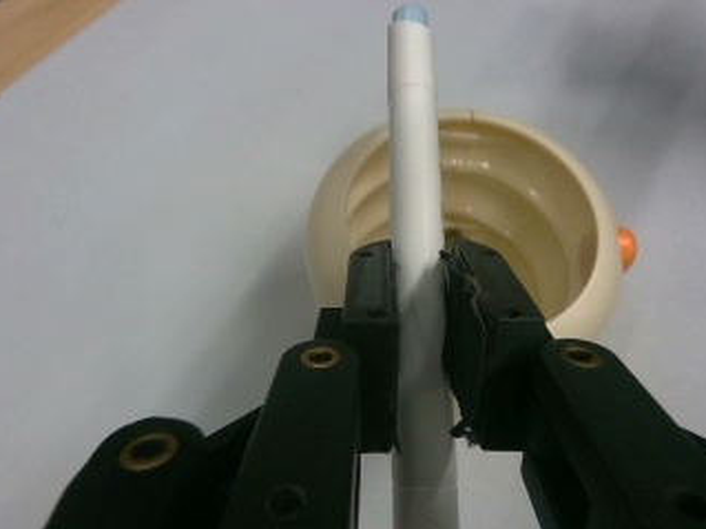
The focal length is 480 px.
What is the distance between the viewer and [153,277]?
246 mm

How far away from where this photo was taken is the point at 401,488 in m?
0.089

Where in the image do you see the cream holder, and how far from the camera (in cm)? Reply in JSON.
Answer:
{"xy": [350, 211], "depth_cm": 15.5}

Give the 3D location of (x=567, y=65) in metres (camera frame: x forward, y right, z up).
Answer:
(0.311, 0.143, 0.132)

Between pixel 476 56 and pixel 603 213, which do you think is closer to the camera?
pixel 603 213

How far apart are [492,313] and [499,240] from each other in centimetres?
14.9

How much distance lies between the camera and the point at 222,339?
232mm

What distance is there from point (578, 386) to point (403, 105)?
65 mm

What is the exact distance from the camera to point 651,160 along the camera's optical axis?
27.8 cm

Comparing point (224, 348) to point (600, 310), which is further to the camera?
point (224, 348)

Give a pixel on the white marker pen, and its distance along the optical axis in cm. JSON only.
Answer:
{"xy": [412, 200], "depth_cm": 9.5}

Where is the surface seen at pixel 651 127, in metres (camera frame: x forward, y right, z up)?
(0.289, 0.186, 0.086)

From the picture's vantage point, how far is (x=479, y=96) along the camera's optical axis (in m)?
0.299

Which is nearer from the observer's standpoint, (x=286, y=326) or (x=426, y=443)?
(x=426, y=443)

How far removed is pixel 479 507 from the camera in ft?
0.654

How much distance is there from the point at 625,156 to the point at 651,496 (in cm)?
28.2

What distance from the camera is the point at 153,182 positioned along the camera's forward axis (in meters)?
0.271

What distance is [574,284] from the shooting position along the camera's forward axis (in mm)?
155

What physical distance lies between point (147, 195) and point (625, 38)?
328 mm
